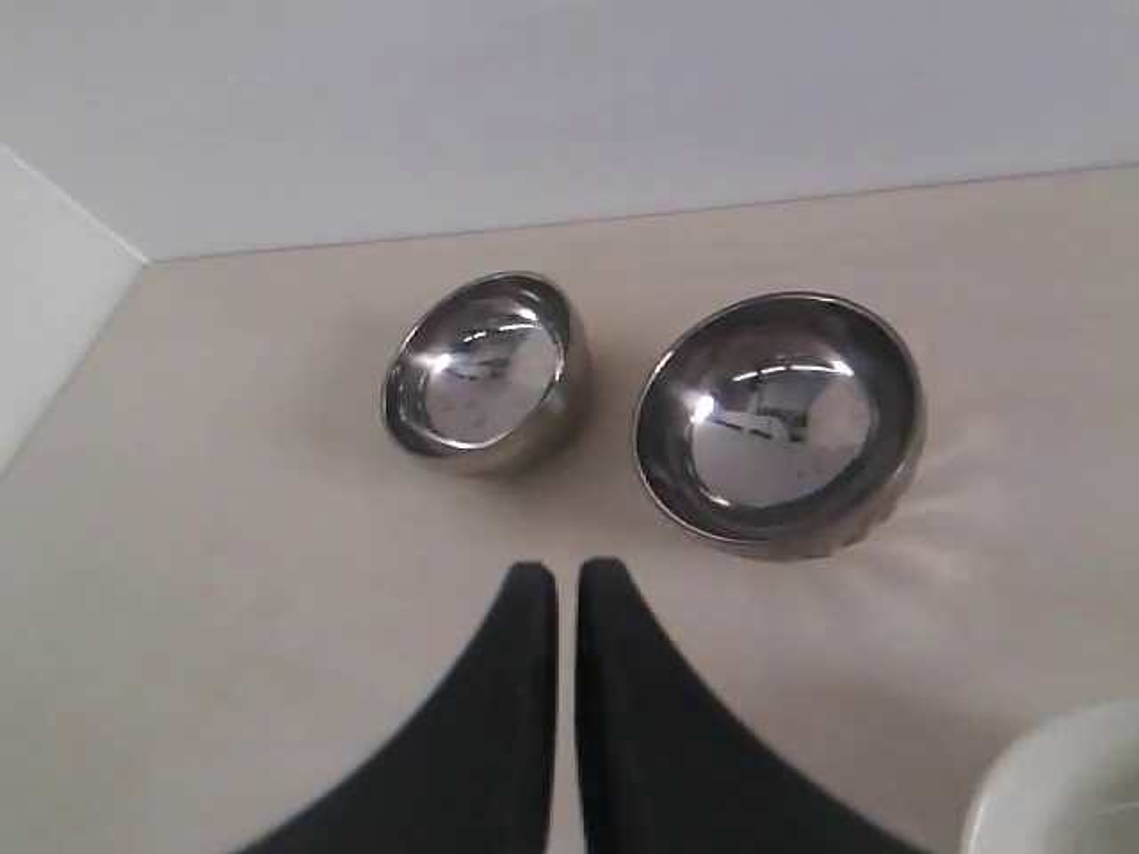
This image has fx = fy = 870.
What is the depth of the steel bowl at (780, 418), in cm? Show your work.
Physical size ~ 14.0 cm
Edge pixels: (634, 426), (924, 426)
Apparent size = 924 - 634 = 290 px
Distance = focal length * physical size / apparent size = 870 * 14.0 / 290 = 42.0 cm
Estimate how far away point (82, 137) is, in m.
0.808
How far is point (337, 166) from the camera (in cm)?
72.2
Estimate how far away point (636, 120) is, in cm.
56.8
